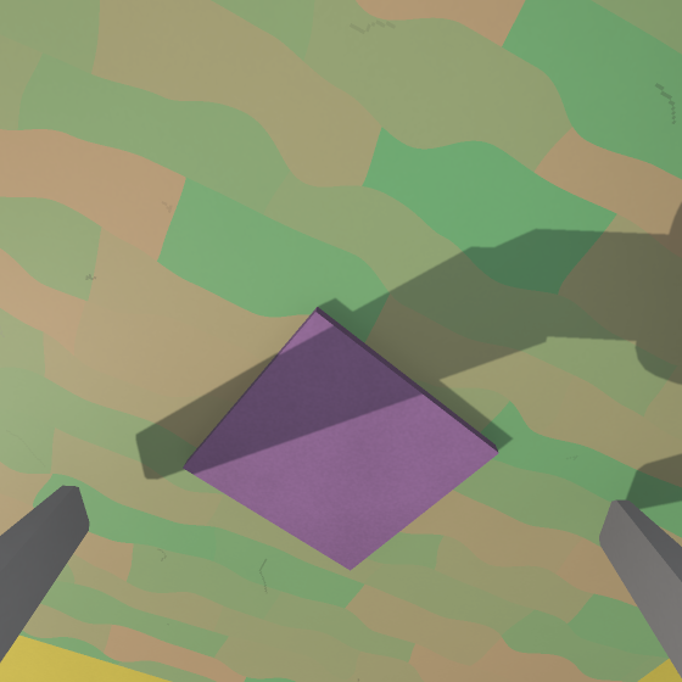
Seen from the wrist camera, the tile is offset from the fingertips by 0.1 centimetres left.
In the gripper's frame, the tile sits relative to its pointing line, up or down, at 1.3 centimetres up.
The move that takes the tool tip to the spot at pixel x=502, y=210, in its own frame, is 2.5 centimetres right, 5.8 centimetres up and 0.6 centimetres forward.
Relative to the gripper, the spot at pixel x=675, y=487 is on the right.
